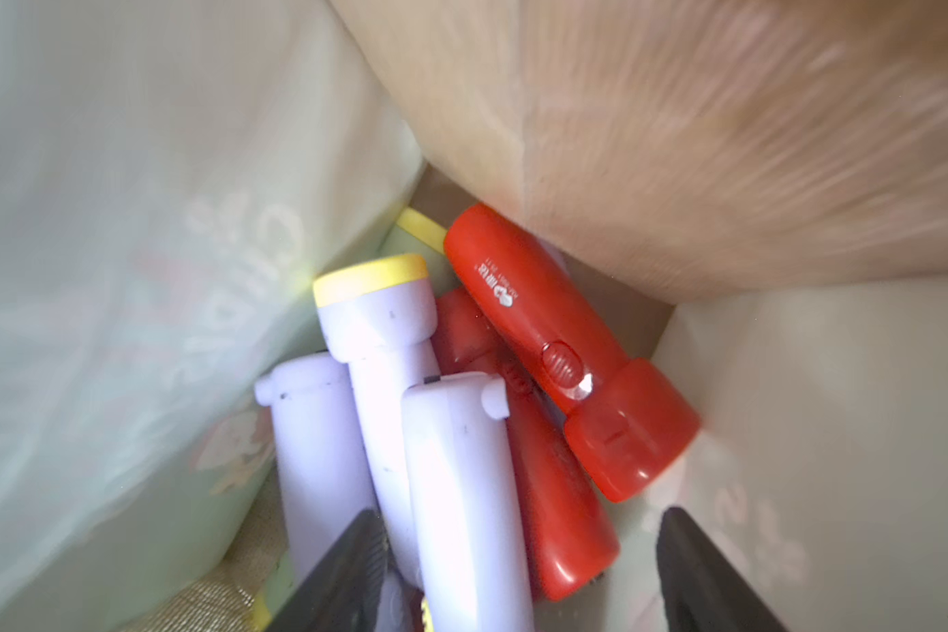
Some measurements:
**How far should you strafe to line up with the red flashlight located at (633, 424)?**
0.038 meters to the right

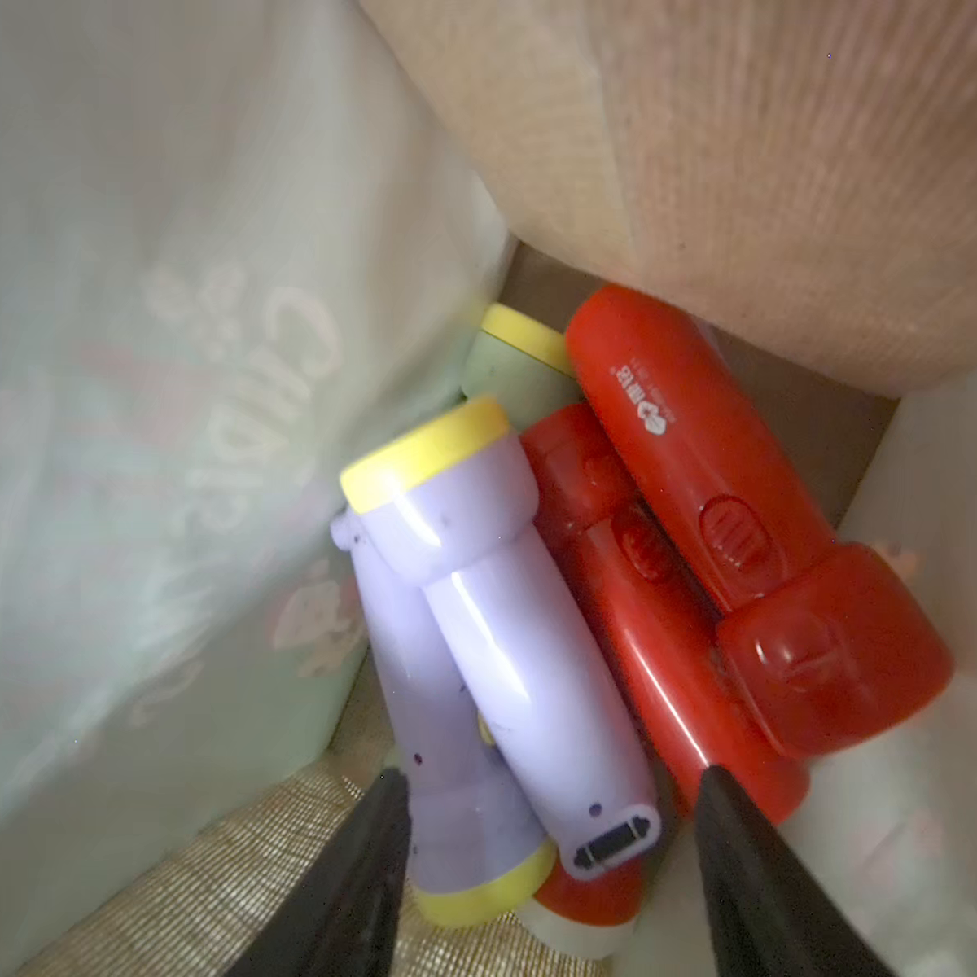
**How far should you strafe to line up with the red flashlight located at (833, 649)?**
0.060 meters to the right

